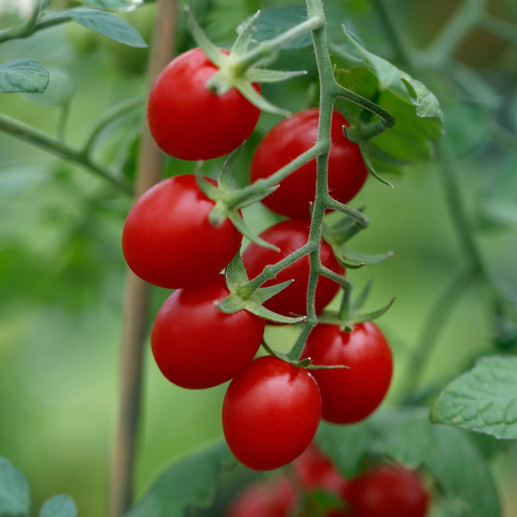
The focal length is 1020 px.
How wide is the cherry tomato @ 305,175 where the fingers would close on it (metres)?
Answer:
0.027 m.
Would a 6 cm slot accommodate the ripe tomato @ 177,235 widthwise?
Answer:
Yes.
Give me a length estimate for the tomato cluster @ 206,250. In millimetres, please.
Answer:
111 mm.
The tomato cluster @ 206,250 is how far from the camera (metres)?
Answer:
0.242 m.
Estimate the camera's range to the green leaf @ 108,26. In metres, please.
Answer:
0.266 m.
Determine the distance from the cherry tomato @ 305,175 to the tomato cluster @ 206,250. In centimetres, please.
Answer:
3.9 cm.
